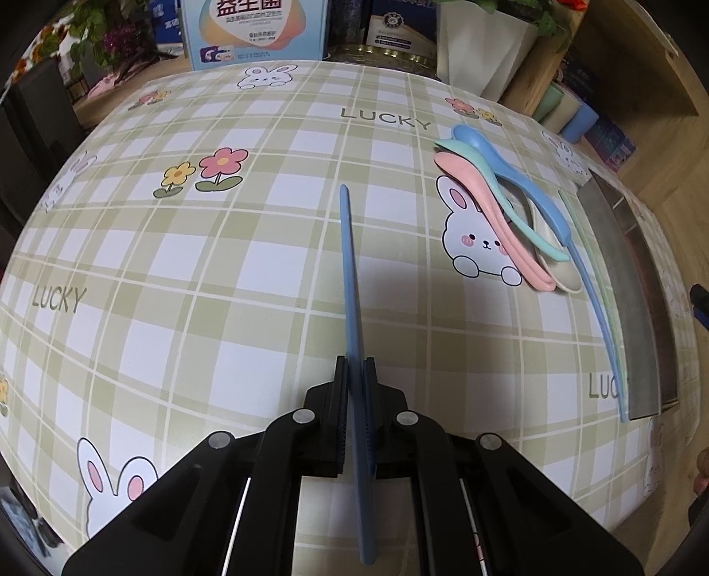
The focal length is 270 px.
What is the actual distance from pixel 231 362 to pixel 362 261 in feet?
0.297

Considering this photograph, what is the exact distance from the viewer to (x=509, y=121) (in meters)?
0.286

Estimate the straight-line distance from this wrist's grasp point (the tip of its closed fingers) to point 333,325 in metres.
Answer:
0.023

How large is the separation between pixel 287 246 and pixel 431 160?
0.477ft

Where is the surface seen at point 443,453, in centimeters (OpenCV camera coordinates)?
(2.4, 4.2, 6.1)

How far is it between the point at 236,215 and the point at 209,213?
0.81 inches

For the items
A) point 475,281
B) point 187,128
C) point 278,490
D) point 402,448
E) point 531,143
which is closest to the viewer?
point 278,490

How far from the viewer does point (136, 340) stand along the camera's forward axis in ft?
0.391

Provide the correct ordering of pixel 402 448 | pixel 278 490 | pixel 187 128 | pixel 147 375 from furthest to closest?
1. pixel 187 128
2. pixel 147 375
3. pixel 402 448
4. pixel 278 490

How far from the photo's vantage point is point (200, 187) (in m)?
0.167

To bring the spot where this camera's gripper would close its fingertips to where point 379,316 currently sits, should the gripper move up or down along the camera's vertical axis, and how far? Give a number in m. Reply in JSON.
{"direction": "up", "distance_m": 0.023}

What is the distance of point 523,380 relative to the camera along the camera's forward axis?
137 mm

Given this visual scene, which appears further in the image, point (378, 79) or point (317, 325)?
point (378, 79)

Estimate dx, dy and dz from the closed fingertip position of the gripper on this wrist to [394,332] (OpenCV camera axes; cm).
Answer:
(2.2, -1.5, 1.0)

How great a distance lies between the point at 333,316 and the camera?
0.141 meters

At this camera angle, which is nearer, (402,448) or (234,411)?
(402,448)

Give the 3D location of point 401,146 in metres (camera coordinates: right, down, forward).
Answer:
(0.042, -0.128, 0.209)

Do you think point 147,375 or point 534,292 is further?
point 534,292

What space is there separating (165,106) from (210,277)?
0.949ft

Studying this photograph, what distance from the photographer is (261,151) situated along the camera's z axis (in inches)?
7.39

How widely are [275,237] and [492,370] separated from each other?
0.489ft

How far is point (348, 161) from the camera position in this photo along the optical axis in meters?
0.191

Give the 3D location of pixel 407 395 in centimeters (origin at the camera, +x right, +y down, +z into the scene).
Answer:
(2.7, 5.0, 12.8)

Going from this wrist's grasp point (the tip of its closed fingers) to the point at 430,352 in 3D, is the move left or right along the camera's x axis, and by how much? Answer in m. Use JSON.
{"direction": "right", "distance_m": 0.041}

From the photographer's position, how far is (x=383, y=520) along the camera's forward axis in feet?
0.326

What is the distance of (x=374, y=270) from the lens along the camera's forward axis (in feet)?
0.507

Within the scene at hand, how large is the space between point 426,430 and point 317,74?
1.275ft
